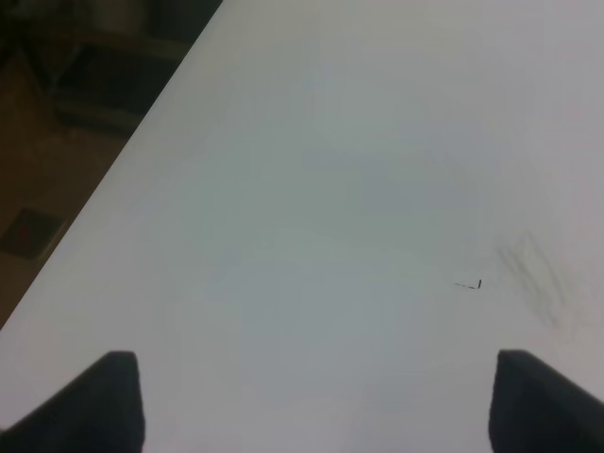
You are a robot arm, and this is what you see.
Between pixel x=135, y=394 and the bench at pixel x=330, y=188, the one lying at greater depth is the bench at pixel x=330, y=188.
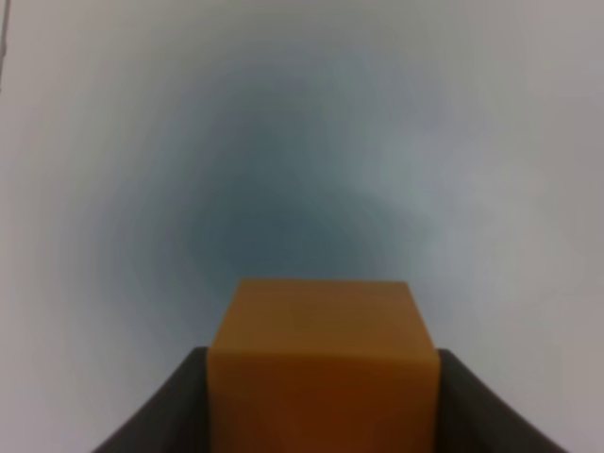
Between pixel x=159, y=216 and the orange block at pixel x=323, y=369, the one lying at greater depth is pixel x=159, y=216.
